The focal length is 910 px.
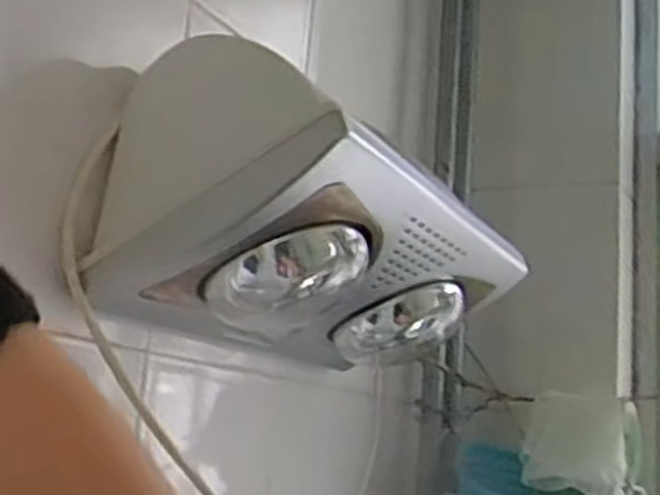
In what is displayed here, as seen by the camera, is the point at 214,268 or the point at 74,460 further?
the point at 214,268

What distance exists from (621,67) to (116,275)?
0.914 metres

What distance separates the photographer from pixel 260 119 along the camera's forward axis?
0.596 m

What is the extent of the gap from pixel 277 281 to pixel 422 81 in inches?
22.46

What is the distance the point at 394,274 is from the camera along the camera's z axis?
73.7 centimetres

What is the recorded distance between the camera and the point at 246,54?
61.2cm

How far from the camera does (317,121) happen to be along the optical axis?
561 mm

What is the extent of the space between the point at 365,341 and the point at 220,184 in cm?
30.2

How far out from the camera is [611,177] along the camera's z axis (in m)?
1.212

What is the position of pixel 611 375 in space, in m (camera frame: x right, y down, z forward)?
(0.377, 0.170, 1.205)

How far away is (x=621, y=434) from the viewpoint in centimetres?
103.2

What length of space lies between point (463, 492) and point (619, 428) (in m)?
0.199

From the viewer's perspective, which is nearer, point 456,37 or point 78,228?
point 78,228

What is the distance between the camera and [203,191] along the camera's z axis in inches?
24.27

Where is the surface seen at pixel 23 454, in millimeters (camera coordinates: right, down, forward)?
(-80, 54, 240)

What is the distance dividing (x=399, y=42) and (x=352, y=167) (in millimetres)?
655

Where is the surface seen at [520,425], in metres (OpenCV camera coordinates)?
(0.230, 0.216, 1.095)

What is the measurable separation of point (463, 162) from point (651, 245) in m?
0.348

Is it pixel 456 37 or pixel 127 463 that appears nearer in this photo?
pixel 127 463

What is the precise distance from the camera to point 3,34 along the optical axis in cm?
71.4

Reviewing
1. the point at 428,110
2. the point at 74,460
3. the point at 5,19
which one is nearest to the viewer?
the point at 74,460

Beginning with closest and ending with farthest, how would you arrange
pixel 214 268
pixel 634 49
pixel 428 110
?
pixel 214 268 < pixel 428 110 < pixel 634 49

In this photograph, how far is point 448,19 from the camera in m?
1.214
